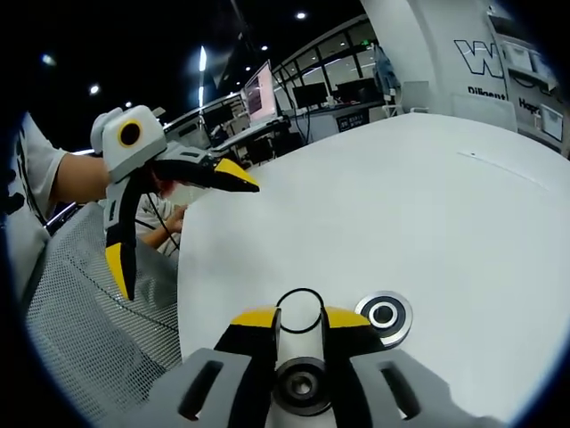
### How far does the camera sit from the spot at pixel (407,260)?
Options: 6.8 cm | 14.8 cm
14.8 cm

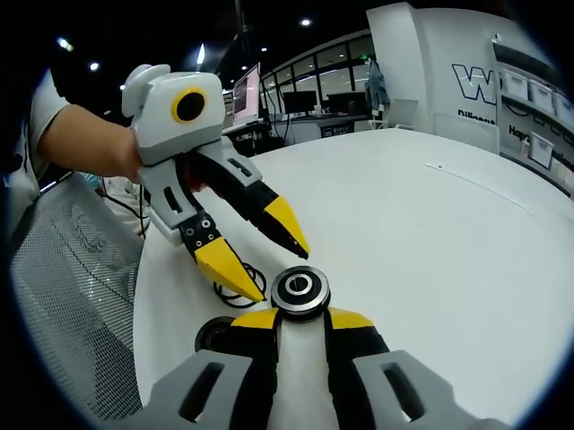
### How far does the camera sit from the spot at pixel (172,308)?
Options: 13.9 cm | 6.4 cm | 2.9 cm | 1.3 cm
13.9 cm

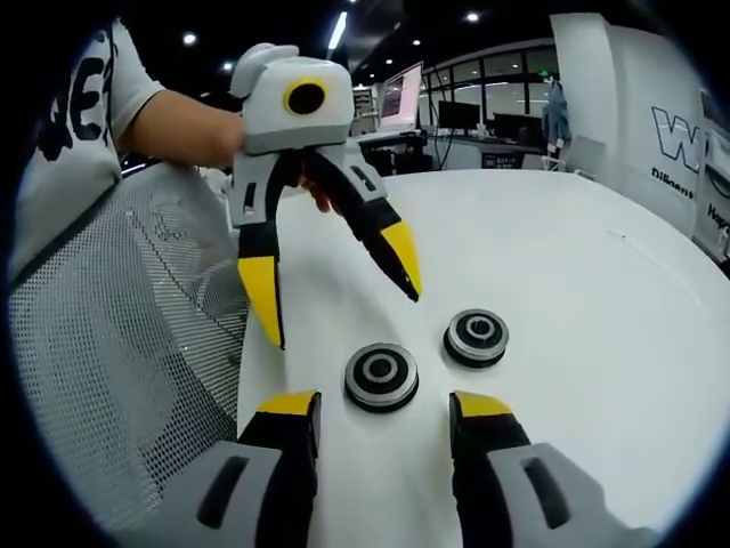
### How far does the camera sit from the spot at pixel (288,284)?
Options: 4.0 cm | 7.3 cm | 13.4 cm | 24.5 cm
24.5 cm

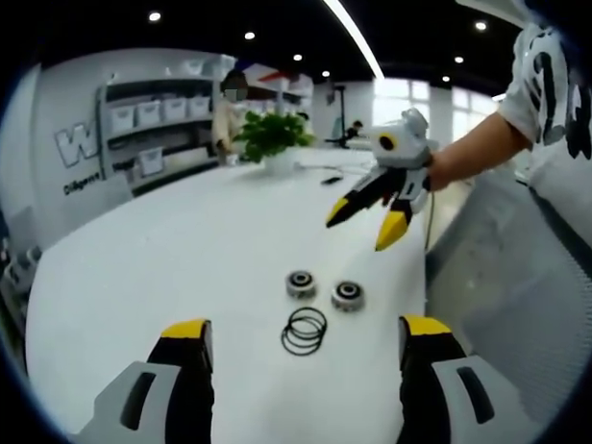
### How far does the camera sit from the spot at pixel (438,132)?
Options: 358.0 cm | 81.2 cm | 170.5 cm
358.0 cm

